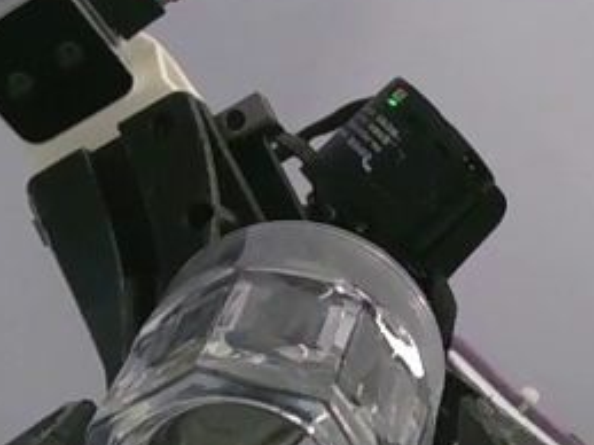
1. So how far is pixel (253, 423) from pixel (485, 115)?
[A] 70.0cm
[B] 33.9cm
[A] 70.0cm
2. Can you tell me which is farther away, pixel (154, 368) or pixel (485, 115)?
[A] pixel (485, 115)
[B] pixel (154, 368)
[A] pixel (485, 115)
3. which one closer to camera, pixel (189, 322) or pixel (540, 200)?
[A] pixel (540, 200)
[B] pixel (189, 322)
[B] pixel (189, 322)
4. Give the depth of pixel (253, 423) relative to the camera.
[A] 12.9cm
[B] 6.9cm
[A] 12.9cm
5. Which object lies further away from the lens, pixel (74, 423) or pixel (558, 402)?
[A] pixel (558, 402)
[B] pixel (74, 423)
[A] pixel (558, 402)
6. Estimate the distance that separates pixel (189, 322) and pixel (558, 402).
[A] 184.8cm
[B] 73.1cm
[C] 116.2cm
[B] 73.1cm
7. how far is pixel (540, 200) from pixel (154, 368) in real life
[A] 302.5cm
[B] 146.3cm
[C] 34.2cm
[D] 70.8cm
[D] 70.8cm
